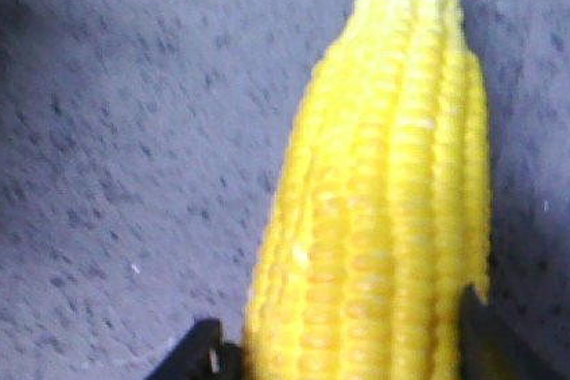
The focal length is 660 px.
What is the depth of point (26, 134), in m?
0.201
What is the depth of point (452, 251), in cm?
10.9
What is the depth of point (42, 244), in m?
0.189
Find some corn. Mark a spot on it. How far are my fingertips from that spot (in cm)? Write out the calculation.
Where the fingertips would meet: at (349, 366), depth: about 11.7 cm
Corn: at (377, 236), depth: about 10.4 cm
Forward = object depth - fingertip depth = 10.4 - 11.7 = -1.3 cm
Right of the fingertips: about 0.4 cm
Down from the fingertips: about -2.4 cm
Total distance = sqrt(forward^2 + right^2 + down^2) = sqrt((-1.3)^2 + 0.4^2 + (-2.4)^2) = 2.8 cm
